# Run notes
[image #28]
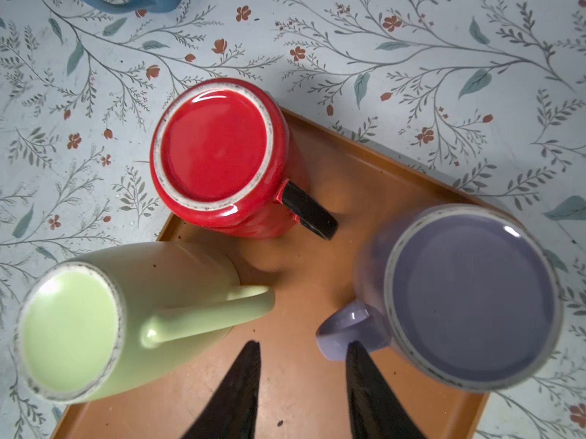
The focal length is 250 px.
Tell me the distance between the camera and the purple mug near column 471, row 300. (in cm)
10.7

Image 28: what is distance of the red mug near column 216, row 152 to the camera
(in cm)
13.8

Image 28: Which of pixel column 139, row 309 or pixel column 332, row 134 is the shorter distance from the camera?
pixel column 139, row 309

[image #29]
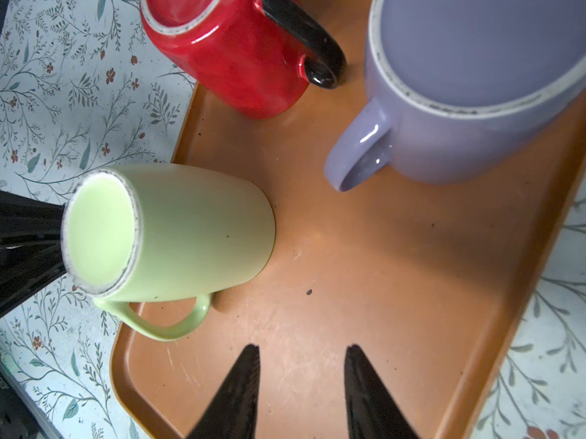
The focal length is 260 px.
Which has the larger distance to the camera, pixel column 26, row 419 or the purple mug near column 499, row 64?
pixel column 26, row 419

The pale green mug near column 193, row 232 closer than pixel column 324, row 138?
Yep

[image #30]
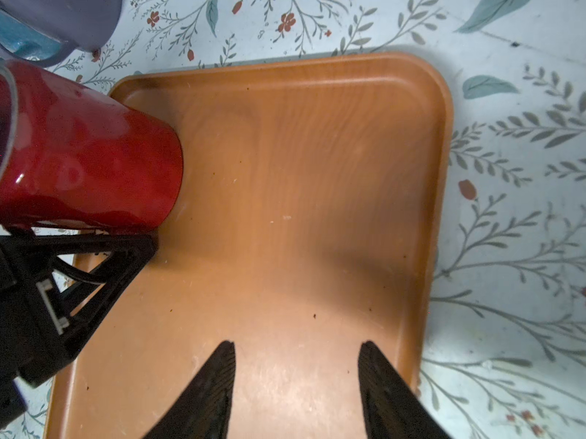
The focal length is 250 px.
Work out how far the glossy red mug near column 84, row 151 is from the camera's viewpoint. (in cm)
13.2

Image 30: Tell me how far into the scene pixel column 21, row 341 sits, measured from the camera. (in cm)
11.2

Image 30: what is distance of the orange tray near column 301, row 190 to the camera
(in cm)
14.9

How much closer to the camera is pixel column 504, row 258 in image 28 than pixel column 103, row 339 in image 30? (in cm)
10.5

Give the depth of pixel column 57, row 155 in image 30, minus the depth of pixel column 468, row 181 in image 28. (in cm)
-7.0

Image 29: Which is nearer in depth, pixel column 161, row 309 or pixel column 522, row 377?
pixel column 522, row 377

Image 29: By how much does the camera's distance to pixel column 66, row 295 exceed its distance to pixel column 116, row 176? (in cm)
19.1

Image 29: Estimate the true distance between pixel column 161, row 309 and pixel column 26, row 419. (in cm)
25.2

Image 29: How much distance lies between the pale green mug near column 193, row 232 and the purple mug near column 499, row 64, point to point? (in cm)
14.4

